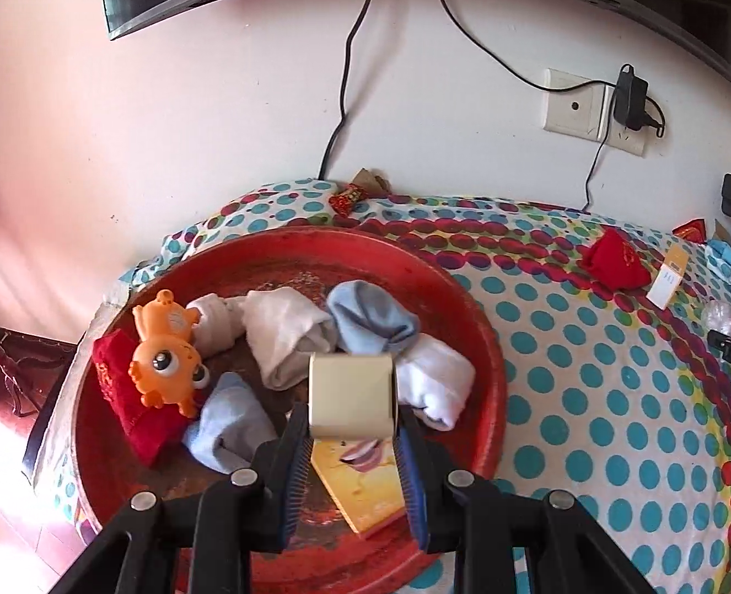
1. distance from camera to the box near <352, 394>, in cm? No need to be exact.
11
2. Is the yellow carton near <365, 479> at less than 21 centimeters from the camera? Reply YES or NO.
YES
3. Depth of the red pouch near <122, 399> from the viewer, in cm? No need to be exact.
18
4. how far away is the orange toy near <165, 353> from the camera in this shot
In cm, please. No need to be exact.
18
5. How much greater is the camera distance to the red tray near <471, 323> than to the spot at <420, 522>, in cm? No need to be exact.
17
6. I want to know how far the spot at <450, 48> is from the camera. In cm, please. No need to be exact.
31
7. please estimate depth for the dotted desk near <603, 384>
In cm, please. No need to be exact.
22
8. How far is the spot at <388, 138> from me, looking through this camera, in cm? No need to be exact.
41
